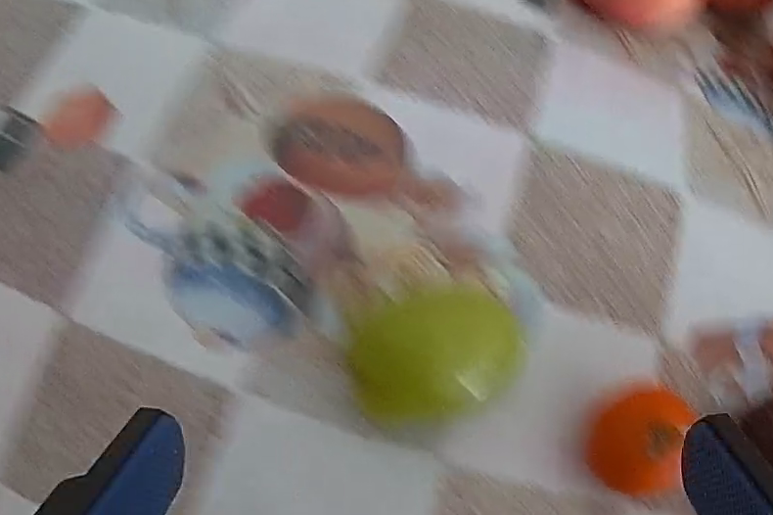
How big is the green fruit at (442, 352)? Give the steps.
True span ≈ 4.7 cm
Opposite edges: (352, 375), (521, 332)
Apparent span = √((521 - 352)² + (375 - 332)²) = 174 px
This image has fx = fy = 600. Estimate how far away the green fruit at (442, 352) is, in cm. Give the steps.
Distance from the camera = focal length · true span / apparent span = 600 · 4.7 / 174 = 16.2 cm
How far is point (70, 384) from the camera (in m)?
0.158
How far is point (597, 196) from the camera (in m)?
0.215
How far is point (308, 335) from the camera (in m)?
0.180
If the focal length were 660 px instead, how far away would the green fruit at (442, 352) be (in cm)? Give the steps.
Distance from the camera = focal length · true span / apparent span = 660 · 4.7 / 174 = 17.8 cm
